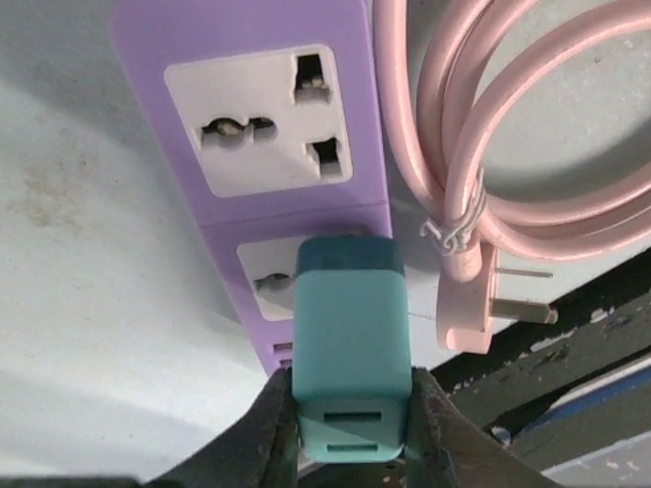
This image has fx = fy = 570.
For a grab at the centre of this view, which way would the grab be too far relative to the purple power strip, left or right?
(a) right (b) left
a
Which is nearer the right edge of the frame, the purple power strip or the teal plug?
(a) the purple power strip (b) the teal plug
b
